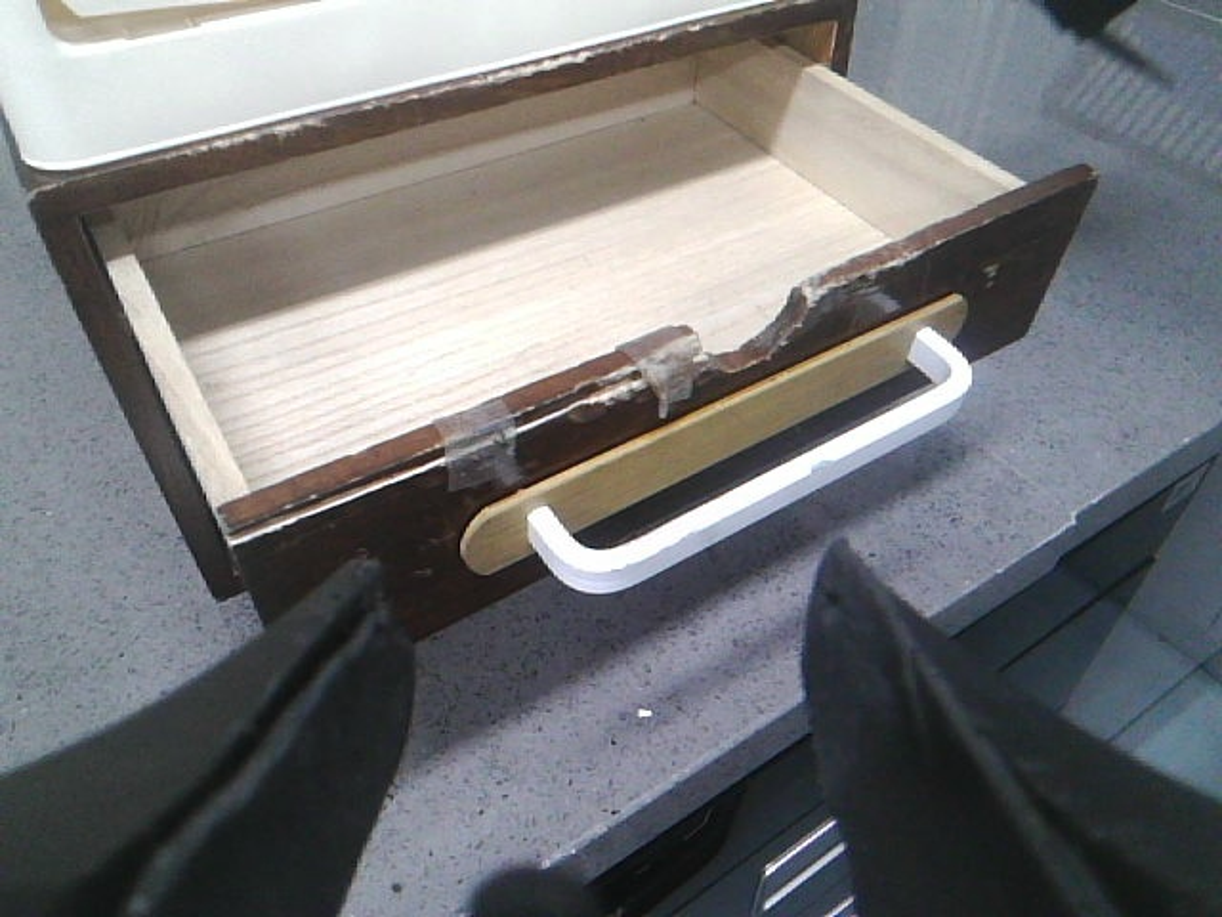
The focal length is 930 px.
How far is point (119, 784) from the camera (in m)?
0.068
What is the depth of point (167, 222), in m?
0.401
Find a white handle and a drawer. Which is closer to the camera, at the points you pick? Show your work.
White handle: at (600, 572), depth ≈ 25.5 cm
Drawer: at (401, 329), depth ≈ 37.8 cm
Comparison: 25.5 < 37.8
Closer to the camera: white handle
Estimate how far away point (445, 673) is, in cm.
39.9
